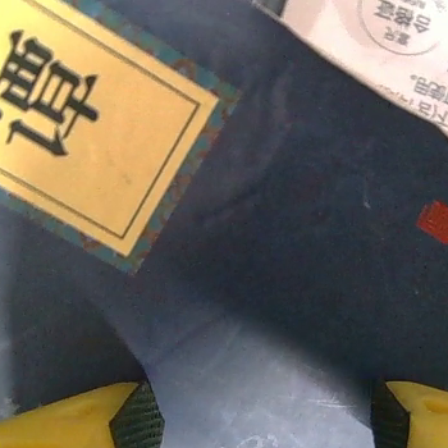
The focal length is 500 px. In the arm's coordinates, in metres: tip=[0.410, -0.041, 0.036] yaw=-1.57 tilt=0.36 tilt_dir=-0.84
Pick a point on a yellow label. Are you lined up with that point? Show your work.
Yellow label: pixel (4, 82)
Spot straight below the gripper: (257, 399)
Error right in the picture ≈ -0.040 m
Error up in the picture ≈ 0.060 m
Picture right, in the arm's axes = (cos(yaw), sin(yaw)) = (cos(-1.57), sin(-1.57)) = (0.001, -1.000)
Picture up, in the arm's axes = (-sin(yaw), cos(yaw)) = (1.000, 0.001)
Move = error right * picture right + error up * picture up = -0.040 * (0.001, -1.000) + 0.060 * (1.000, 0.001) = (0.060, 0.040) m
New position = tip + move = (0.410, -0.041) + (0.060, 0.040) = (0.470, -0.001) m
Distance to move = sqrt(0.060^2 + 0.040^2) = 0.072 m
Lined up (within 0.02 m)? 0.072 >= 0.02, so no
